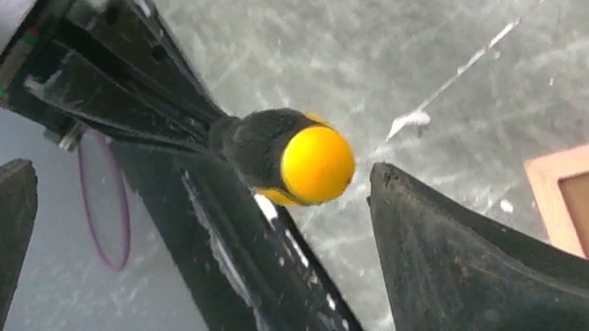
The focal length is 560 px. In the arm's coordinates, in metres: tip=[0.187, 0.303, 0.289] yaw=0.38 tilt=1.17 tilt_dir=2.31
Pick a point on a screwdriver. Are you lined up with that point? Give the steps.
Screwdriver: at (291, 155)
Where the gripper would land if it went straight down: (495, 186)
Gap right in the picture ~ 0.015 m (as if seen from straight overhead; perspective puts the point's pixel left of the landing spot)
Gap up in the picture ~ 0.005 m
Picture right, in the arm's axes = (cos(yaw), sin(yaw)) = (cos(0.38), sin(0.38)) = (0.929, 0.371)
Picture up, in the arm's axes = (-sin(yaw), cos(yaw)) = (-0.371, 0.929)
Move = gap right * picture right + gap up * picture up = 0.015 * (0.929, 0.371) + 0.005 * (-0.371, 0.929) = (0.012, 0.010) m
Target = tip + move = (0.187, 0.303) + (0.012, 0.010) = (0.199, 0.313) m
Length of the move = sqrt(0.012**2 + 0.010**2) = 0.016 m
Lined up (within 0.02 m)? 0.016 < 0.02, so yes
